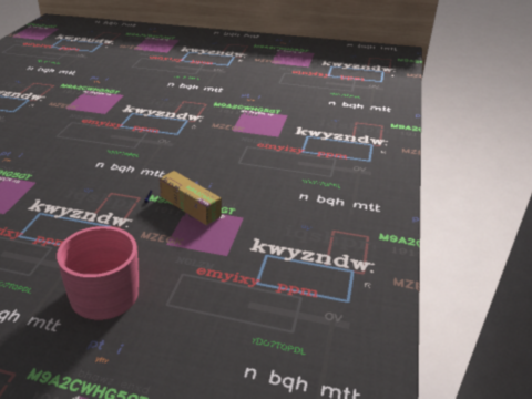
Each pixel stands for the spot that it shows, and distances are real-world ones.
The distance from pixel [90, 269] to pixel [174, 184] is 0.129 meters.
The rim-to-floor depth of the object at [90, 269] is 0.045 meters.
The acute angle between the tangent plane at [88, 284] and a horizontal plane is 89 degrees.
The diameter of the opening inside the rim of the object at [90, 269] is 0.056 meters.
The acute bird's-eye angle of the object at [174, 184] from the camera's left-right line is 42 degrees.
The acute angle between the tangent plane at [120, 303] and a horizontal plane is 85 degrees.
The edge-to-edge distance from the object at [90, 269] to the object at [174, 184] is 0.095 meters.
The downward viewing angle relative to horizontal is 35 degrees.
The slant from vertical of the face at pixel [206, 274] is 90 degrees.
